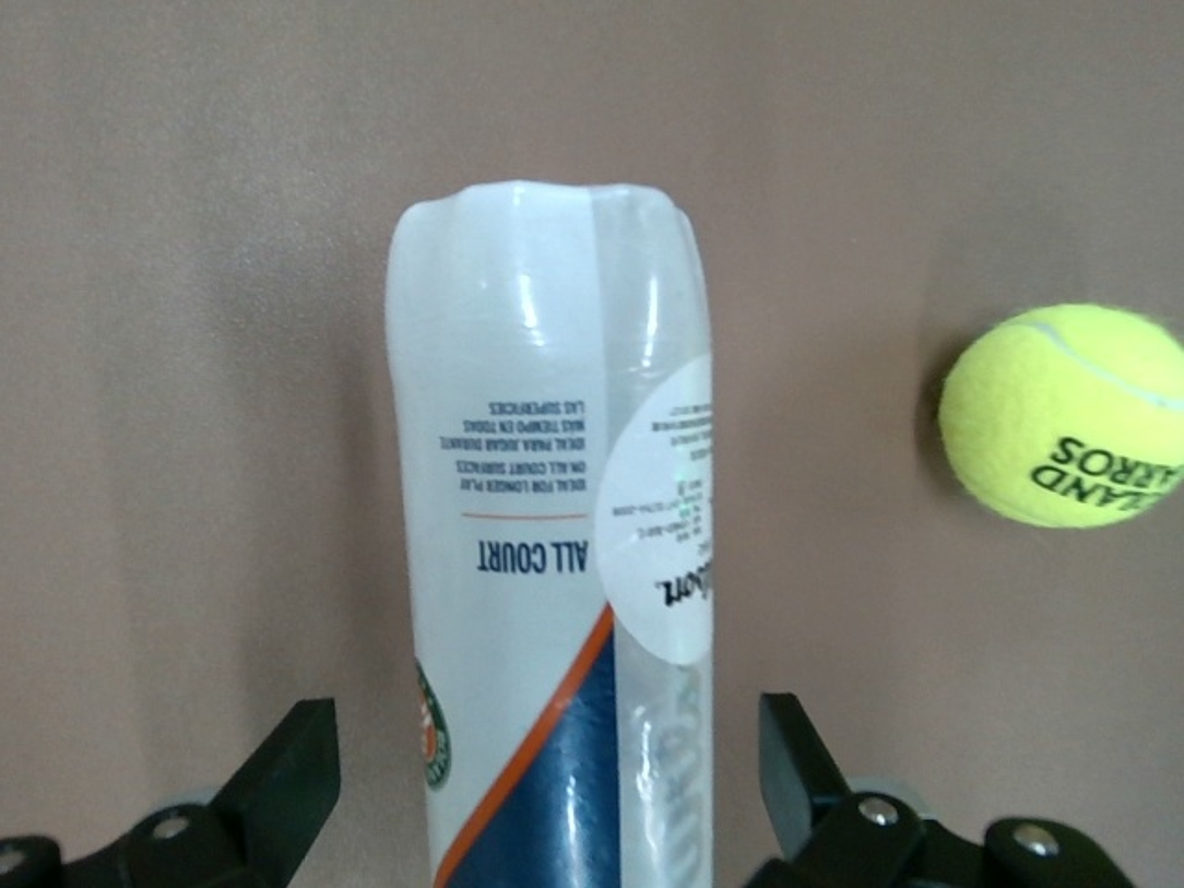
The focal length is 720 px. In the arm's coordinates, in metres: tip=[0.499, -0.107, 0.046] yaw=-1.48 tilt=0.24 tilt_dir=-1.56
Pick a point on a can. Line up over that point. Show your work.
Can: at (554, 463)
Going straight down, the gripper lands at: (549, 707)
Offset right in the picture ≈ 0.000 m
Offset up in the picture ≈ 0.059 m
Picture right, in the arm's axes = (cos(yaw), sin(yaw)) = (cos(-1.48), sin(-1.48)) = (0.091, -0.996)
Picture up, in the arm's axes = (-sin(yaw), cos(yaw)) = (0.996, 0.091)
Move = offset right · picture right + offset up · picture up = 0.000 · (0.091, -0.996) + 0.059 · (0.996, 0.091) = (0.059, 0.005) m
Goal = tip + move = (0.499, -0.107) + (0.059, 0.005) = (0.558, -0.102) m
Length of the move = √(0.059² + 0.005²) = 0.059 m
Lined up before the move (within 0.02 m)? 0.059 ≥ 0.02, so no
